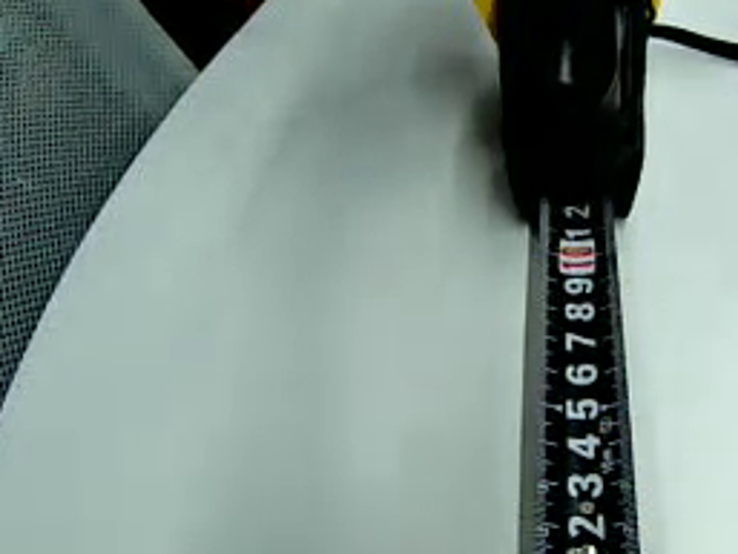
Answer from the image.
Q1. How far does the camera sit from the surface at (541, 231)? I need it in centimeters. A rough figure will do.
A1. 18 cm

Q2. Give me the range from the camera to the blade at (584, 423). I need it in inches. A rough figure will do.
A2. 5 in

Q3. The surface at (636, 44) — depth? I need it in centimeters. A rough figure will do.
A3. 16 cm

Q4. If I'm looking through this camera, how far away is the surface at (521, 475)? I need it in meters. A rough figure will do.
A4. 0.14 m

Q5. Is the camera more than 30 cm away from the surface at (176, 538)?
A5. No

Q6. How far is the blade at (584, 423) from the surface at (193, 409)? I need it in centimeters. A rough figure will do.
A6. 12 cm

